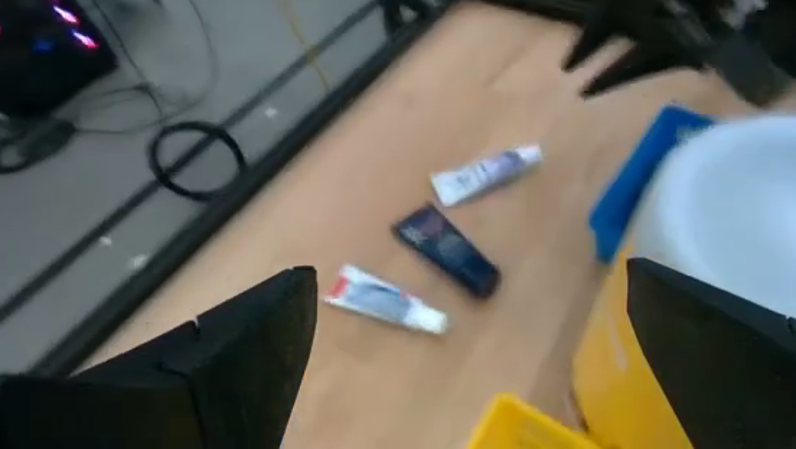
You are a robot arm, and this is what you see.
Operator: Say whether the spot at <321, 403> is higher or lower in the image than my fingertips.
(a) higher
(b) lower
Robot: b
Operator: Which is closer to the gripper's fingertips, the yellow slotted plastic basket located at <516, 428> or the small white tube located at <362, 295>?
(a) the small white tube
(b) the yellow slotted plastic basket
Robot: b
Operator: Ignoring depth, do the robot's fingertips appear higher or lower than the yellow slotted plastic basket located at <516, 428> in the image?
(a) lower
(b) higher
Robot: b
